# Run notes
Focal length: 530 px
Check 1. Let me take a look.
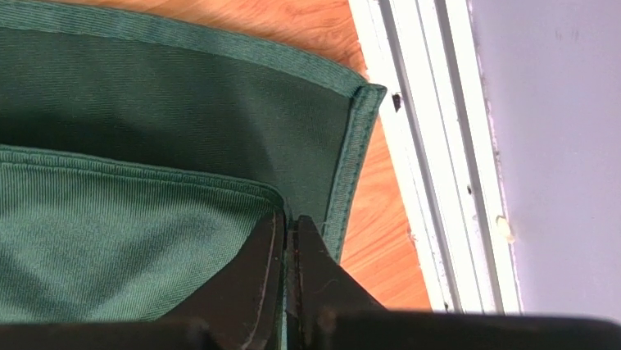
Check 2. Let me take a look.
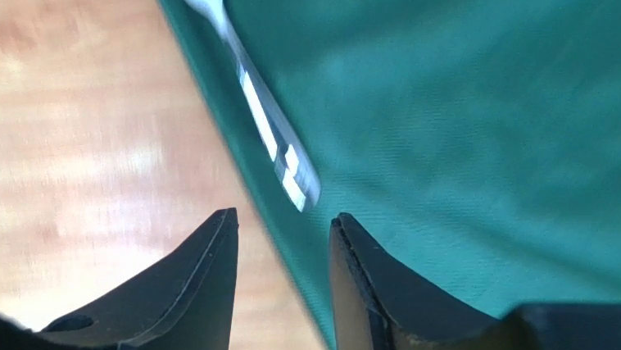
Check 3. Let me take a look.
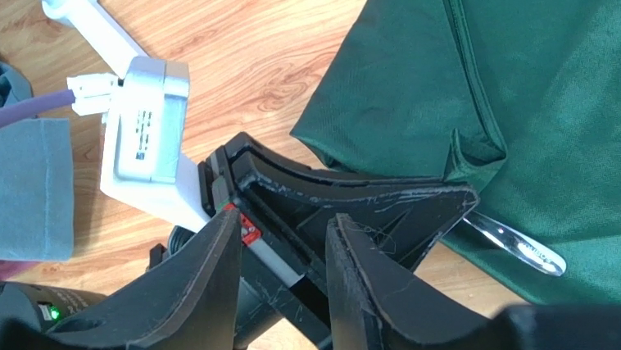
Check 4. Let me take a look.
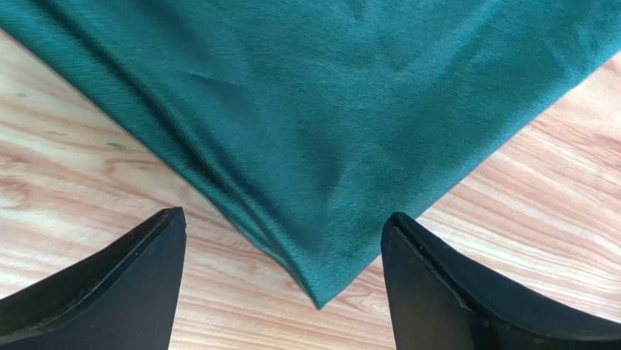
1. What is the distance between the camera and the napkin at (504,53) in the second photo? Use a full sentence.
The estimated depth of the napkin at (504,53) in the second photo from the camera is 264 mm.
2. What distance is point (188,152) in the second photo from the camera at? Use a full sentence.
Measured from the camera, point (188,152) in the second photo is 270 mm away.
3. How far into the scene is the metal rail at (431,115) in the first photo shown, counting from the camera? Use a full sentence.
By my estimate, the metal rail at (431,115) in the first photo shown is 214 mm from the camera.
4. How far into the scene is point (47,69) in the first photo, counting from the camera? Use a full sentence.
From where the picture was taken, point (47,69) in the first photo is about 138 mm away.
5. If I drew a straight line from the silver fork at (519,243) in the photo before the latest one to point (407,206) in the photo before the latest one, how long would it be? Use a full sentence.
The straight-line distance between the silver fork at (519,243) in the photo before the latest one and point (407,206) in the photo before the latest one is 110 mm.
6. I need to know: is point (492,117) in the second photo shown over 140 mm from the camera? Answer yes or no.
yes
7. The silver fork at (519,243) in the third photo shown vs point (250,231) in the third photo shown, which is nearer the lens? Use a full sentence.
Looking at the silver fork at (519,243) in the third photo shown and point (250,231) in the third photo shown, what sits nearer the lens is point (250,231) in the third photo shown.
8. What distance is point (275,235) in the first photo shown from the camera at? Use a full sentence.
From the lens, point (275,235) in the first photo shown is about 122 mm away.
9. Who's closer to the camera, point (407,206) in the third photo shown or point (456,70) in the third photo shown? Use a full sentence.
Looking at point (407,206) in the third photo shown and point (456,70) in the third photo shown, the camera sits closer to point (407,206) in the third photo shown.
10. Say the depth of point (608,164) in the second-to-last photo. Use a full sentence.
From the lens, point (608,164) in the second-to-last photo is about 313 mm away.
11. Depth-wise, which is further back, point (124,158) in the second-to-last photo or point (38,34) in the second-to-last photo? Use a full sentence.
For point (124,158) in the second-to-last photo versus point (38,34) in the second-to-last photo, the deeper object is point (38,34) in the second-to-last photo.
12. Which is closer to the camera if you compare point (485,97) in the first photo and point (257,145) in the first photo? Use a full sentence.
When point (485,97) in the first photo and point (257,145) in the first photo are compared by distance to the camera, the closer is point (257,145) in the first photo.
